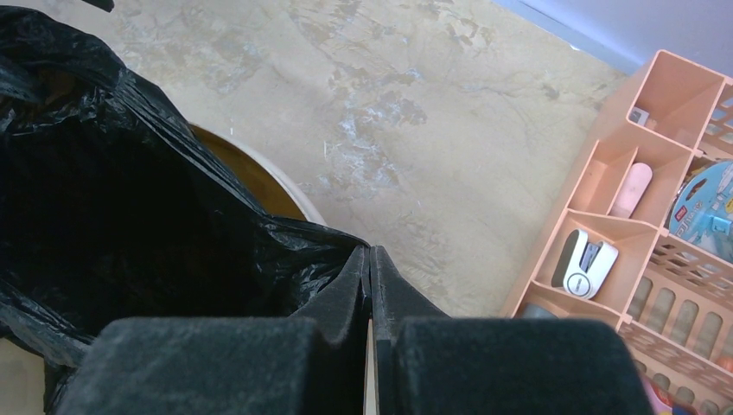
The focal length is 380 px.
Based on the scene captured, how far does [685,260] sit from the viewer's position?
0.330 metres

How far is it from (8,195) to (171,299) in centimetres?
9.2

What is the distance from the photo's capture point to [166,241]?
0.683 feet

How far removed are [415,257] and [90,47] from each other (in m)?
0.313

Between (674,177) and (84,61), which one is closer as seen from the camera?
(84,61)

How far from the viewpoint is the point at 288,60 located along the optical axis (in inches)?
17.99

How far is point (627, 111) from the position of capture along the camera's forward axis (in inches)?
13.12

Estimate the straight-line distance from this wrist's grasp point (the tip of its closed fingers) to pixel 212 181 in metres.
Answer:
0.080

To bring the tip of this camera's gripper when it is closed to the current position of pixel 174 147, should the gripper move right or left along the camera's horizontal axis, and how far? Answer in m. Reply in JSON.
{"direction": "left", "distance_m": 0.088}

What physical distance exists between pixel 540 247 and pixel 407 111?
20.9 cm

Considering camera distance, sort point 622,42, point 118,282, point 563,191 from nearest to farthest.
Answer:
1. point 118,282
2. point 563,191
3. point 622,42

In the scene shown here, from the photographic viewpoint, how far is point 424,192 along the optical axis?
414 mm

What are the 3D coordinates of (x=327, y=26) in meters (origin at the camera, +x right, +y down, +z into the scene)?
(-0.058, -0.234, 0.466)

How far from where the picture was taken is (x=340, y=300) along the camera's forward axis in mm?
88

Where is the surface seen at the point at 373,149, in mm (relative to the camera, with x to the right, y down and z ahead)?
(0, -73, 427)

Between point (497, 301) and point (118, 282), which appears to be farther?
point (497, 301)

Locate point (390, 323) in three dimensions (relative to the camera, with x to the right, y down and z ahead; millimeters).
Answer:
(3, 21, 73)

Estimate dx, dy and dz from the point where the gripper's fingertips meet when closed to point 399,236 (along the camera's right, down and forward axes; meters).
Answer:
(0.030, 0.009, 0.254)

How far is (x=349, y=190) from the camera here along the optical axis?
16.44 inches

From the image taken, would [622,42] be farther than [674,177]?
Yes

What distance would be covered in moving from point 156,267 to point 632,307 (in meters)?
0.423

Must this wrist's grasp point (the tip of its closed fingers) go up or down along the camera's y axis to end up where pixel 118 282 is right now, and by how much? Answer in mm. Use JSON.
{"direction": "down", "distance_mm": 23}

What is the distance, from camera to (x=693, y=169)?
0.330 meters

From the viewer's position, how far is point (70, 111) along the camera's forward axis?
17.2 centimetres

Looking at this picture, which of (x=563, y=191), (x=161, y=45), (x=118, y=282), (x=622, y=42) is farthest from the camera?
(x=161, y=45)

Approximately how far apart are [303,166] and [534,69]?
29.5 centimetres

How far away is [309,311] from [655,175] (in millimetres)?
397
